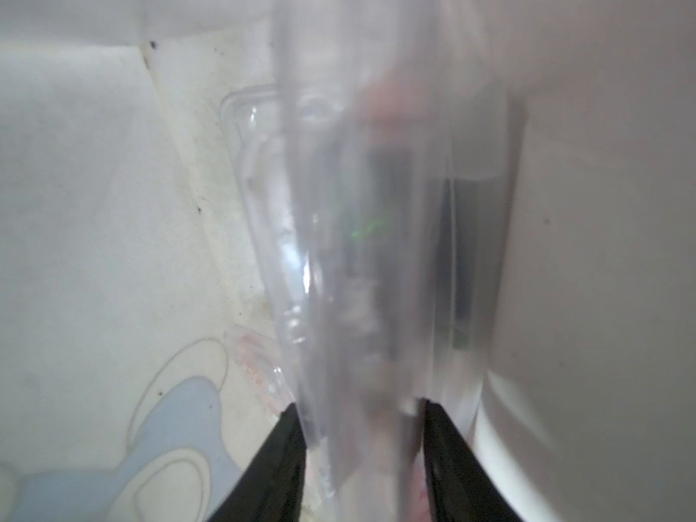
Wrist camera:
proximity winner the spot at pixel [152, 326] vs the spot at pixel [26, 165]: the spot at pixel [26, 165]
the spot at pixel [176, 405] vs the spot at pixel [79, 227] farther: the spot at pixel [176, 405]
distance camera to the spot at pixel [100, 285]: 101 mm
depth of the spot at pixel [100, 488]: 110 mm
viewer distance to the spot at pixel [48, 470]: 98 mm
